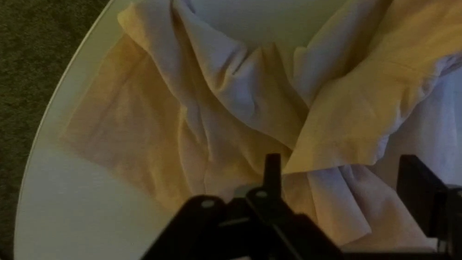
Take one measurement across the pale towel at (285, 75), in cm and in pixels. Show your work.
True span ≈ 24.9 cm
Edges: (120, 39), (453, 113)
Span in pixels = √((453 − 120)² + (113 − 39)²) = 341 px
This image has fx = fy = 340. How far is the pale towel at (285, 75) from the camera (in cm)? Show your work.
Depth = focal length × true span ÷ span in pixels = 340 × 24.9 ÷ 341 = 24.8 cm
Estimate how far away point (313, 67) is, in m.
0.224
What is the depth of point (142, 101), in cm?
27.0
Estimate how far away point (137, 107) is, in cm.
27.4
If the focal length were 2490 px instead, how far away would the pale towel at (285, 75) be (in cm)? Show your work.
Depth = focal length × true span ÷ span in pixels = 2490 × 24.9 ÷ 341 = 181.8 cm
